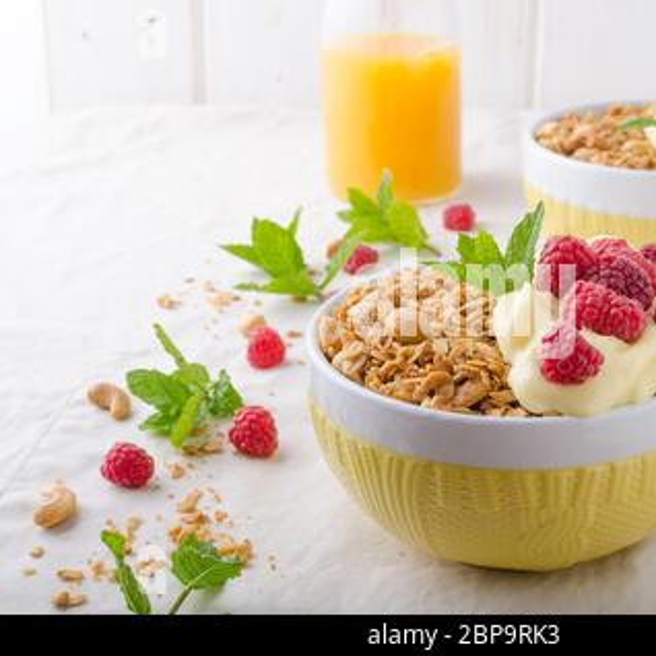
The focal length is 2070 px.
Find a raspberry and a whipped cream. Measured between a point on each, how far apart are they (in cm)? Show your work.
Raspberry: at (603, 312), depth: about 68.6 cm
Whipped cream: at (617, 364), depth: about 68.1 cm
Gap across the image: about 1.8 cm
Depth gap = 68.6 - 68.1 = 0.5 cm
Distance = sqrt(gap across the image^2 + depth gap^2) = sqrt(1.8^2 + 0.5^2) = 1.9 cm
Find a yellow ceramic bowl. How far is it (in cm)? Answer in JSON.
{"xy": [518, 467], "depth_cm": 67.7}
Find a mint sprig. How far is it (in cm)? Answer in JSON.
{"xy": [184, 568], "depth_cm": 70.4}
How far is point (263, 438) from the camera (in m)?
0.81
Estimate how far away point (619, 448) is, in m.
0.68
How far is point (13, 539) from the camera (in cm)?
74.5
